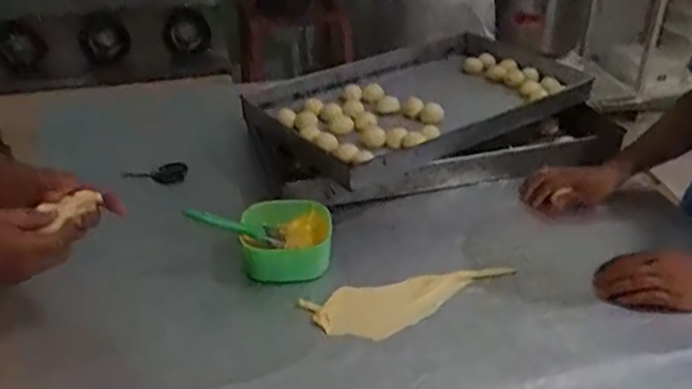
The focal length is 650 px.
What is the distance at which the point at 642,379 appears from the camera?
2.552 feet

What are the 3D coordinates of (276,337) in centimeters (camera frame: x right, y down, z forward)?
(-9.5, 19.6, 88.5)

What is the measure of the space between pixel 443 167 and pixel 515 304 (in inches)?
12.76

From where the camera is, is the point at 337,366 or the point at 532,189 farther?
the point at 532,189

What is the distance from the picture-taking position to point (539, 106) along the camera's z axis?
4.060ft

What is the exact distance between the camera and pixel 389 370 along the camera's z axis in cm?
78.0

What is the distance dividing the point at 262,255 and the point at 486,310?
33.1cm

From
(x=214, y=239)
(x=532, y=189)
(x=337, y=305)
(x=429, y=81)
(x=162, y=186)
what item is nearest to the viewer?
(x=337, y=305)

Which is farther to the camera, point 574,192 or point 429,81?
point 429,81

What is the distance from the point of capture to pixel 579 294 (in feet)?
3.023

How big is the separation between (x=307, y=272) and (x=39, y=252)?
1.278 ft

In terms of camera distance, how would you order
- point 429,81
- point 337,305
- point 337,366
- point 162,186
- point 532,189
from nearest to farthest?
point 337,366, point 337,305, point 532,189, point 162,186, point 429,81

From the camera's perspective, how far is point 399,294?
2.941ft

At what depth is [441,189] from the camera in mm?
1134

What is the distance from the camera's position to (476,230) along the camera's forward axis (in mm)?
1065

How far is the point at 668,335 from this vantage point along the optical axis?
0.838 metres

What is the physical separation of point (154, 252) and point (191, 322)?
0.168m

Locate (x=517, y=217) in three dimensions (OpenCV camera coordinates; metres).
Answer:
(0.290, 0.040, 1.090)

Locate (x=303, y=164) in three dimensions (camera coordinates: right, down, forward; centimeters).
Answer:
(-8.3, -6.0, 127.2)

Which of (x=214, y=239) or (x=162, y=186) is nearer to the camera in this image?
(x=214, y=239)

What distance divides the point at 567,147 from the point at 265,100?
59.3cm

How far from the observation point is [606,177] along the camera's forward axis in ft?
3.655

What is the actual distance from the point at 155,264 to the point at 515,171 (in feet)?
2.150
